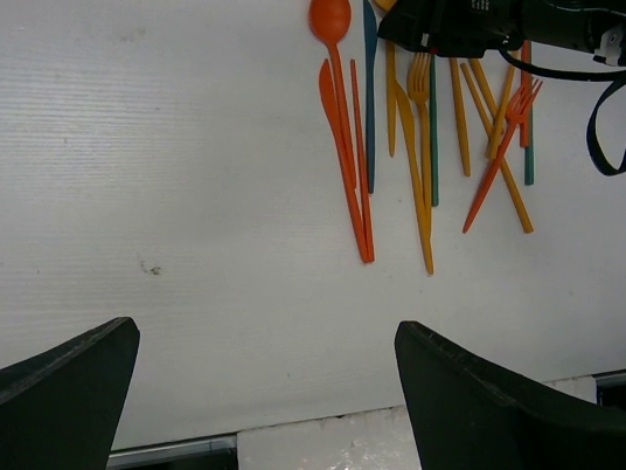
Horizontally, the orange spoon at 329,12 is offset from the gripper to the right.
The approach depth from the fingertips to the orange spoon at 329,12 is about 34.9 cm.
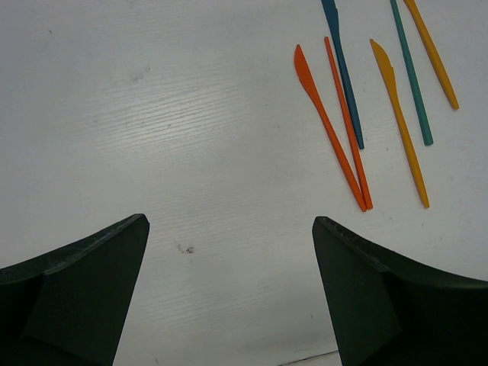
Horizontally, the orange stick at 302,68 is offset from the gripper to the right.
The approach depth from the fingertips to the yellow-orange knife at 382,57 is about 22.5 cm.
